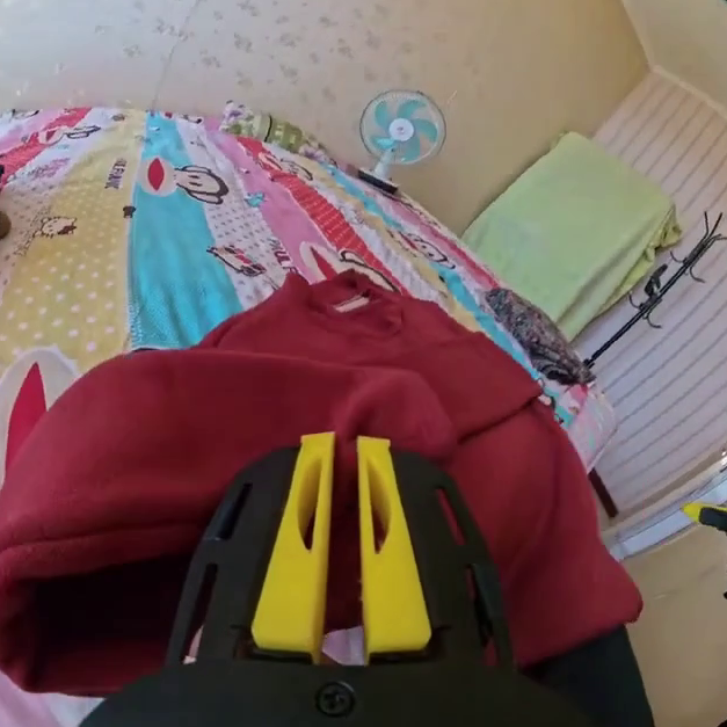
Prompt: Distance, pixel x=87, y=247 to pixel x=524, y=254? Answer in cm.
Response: Approx. 275.7 cm

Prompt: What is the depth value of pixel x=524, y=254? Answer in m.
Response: Approx. 2.435 m

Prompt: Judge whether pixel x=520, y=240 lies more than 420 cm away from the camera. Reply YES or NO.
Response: NO

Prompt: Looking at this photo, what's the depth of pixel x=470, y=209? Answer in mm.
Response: Approx. 2620 mm

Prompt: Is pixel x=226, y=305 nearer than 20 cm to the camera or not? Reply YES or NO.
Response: NO

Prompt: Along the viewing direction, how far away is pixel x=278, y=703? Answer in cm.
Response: Approx. 3.2 cm

